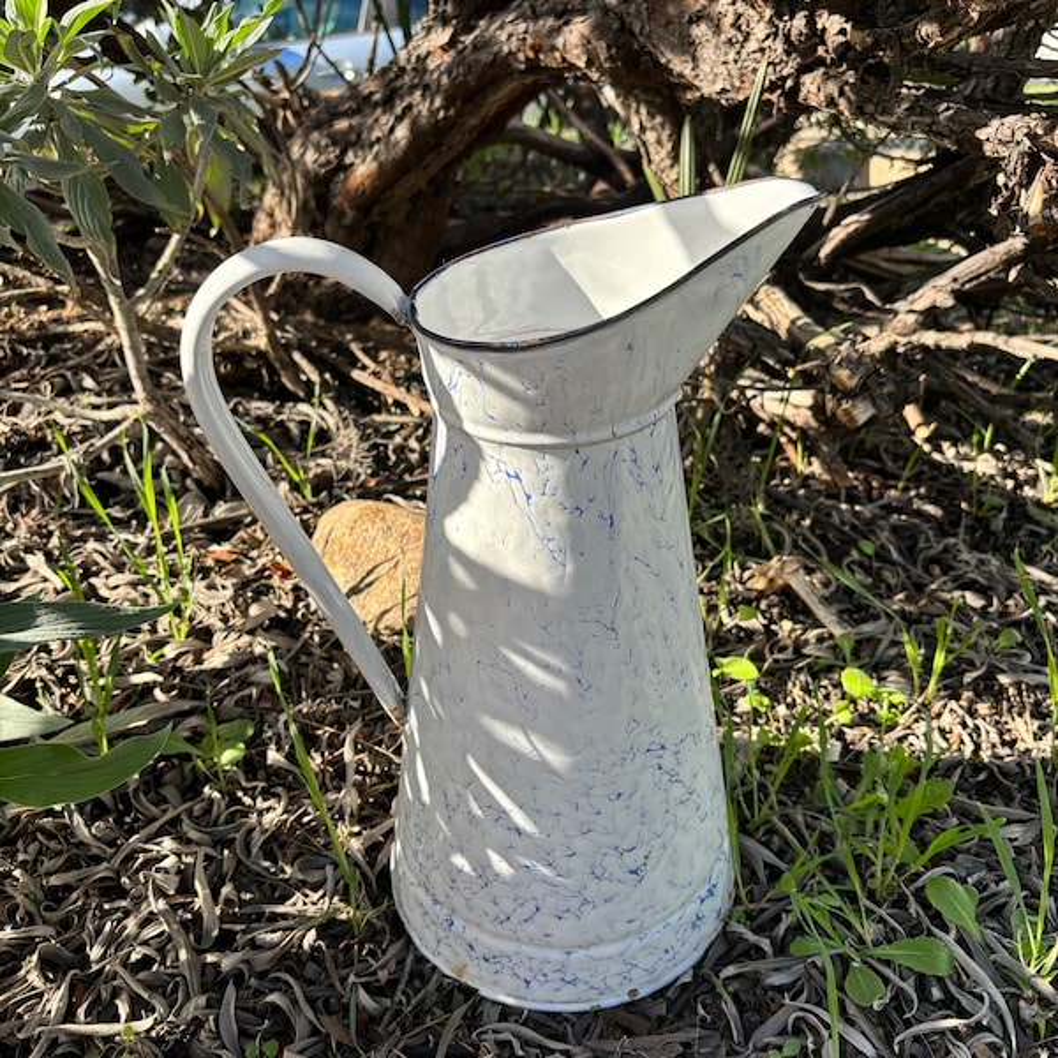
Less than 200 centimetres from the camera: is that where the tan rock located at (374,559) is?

Yes.

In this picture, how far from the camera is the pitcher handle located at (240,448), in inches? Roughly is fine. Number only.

31

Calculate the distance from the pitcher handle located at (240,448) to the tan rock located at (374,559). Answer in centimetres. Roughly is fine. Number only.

30

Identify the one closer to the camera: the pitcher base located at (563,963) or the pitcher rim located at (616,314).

pitcher rim

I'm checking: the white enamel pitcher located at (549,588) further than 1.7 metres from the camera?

No.

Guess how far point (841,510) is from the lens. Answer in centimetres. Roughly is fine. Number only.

123

